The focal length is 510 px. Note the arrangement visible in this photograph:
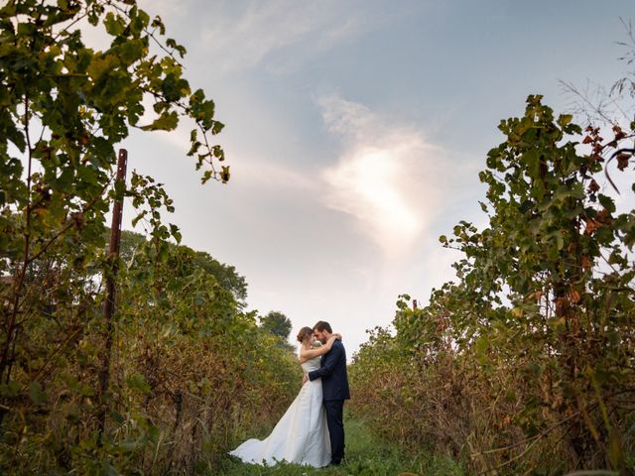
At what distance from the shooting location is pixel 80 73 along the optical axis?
181cm

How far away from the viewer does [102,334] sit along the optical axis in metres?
3.56

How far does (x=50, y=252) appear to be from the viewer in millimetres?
2729

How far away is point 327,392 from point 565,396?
5.22 m

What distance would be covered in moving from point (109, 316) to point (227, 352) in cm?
299

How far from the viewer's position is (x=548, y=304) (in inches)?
122

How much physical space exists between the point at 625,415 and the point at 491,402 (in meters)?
0.90

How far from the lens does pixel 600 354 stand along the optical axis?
279 centimetres

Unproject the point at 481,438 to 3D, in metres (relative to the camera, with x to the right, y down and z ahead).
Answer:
(1.21, 1.48, 3.75)

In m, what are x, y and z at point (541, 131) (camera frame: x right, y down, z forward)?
(1.37, -0.65, 3.12)

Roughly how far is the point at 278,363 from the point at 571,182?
13.8 metres

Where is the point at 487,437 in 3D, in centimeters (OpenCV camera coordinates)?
(123, 145, 367)

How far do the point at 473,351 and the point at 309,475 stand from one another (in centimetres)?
255

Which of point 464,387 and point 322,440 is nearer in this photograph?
point 464,387

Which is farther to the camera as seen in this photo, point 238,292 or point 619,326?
point 238,292

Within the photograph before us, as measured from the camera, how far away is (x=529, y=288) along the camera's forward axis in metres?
3.30

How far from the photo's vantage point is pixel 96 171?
2189 millimetres

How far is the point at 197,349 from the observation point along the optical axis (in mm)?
6676

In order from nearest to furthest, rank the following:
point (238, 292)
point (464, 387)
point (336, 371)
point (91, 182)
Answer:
point (91, 182), point (464, 387), point (336, 371), point (238, 292)

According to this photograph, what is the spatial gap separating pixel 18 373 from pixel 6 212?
2.68 ft

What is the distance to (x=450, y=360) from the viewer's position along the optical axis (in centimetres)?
550

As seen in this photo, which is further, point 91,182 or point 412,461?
point 412,461

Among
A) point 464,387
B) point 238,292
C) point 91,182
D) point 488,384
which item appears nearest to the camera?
point 91,182
